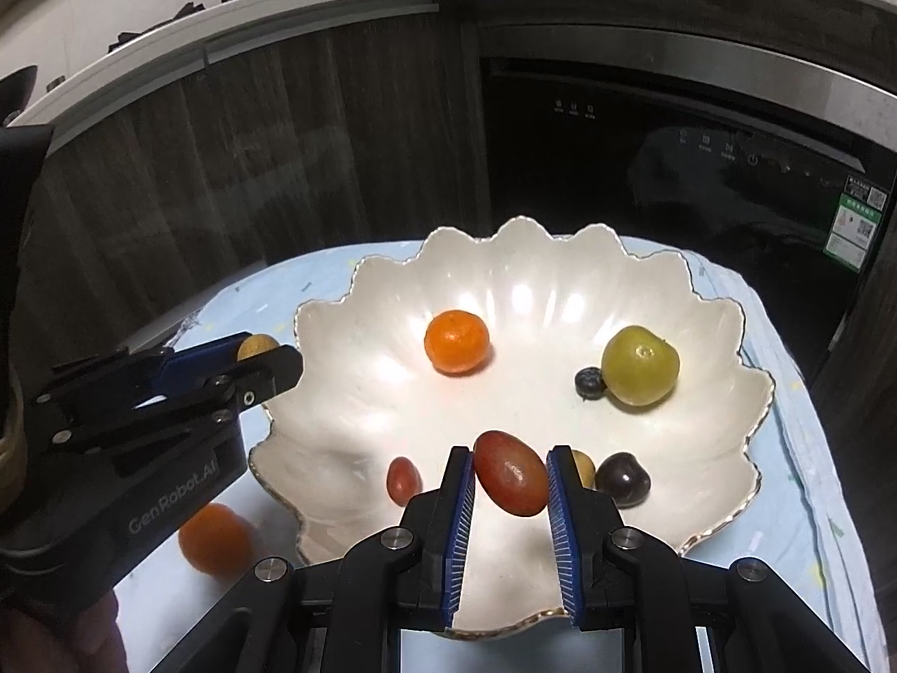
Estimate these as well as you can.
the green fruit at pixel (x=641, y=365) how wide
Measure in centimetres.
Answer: 4.6 centimetres.
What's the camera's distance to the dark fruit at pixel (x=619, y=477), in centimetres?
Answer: 20.1 centimetres.
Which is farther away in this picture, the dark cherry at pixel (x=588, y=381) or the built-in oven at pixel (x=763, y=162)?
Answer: The built-in oven.
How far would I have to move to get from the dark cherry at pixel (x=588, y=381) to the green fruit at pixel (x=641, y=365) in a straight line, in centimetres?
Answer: 4.0 centimetres.
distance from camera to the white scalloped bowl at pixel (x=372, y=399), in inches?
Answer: 10.8 inches.
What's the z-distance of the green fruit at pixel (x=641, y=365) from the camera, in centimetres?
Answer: 23.3 centimetres.
